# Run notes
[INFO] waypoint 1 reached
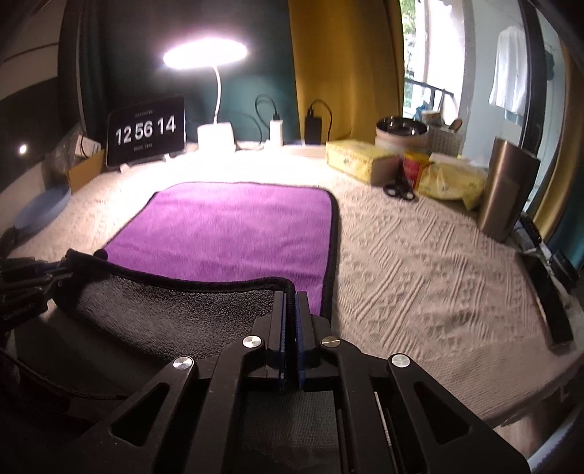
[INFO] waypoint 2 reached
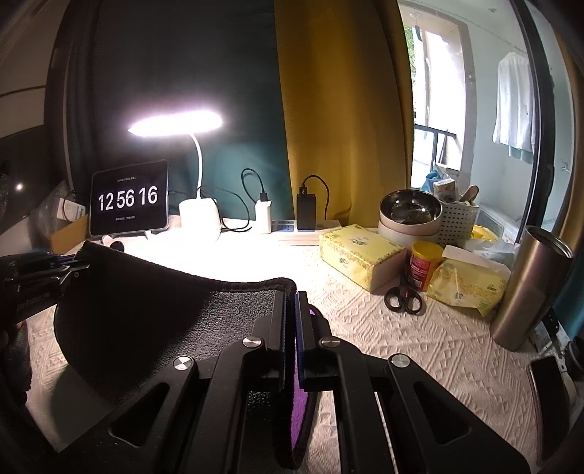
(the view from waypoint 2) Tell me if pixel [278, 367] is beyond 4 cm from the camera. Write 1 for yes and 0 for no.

1

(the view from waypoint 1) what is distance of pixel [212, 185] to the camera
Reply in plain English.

Somewhere near 36.7 cm.

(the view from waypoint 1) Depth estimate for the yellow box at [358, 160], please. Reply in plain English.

About 37.1 cm from the camera.

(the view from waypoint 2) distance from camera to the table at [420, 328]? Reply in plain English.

Looks like 23.7 cm.

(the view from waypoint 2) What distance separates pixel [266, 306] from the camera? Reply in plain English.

14.9 cm or so.

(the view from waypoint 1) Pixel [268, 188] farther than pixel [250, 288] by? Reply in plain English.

Depth difference is 18.4 cm.

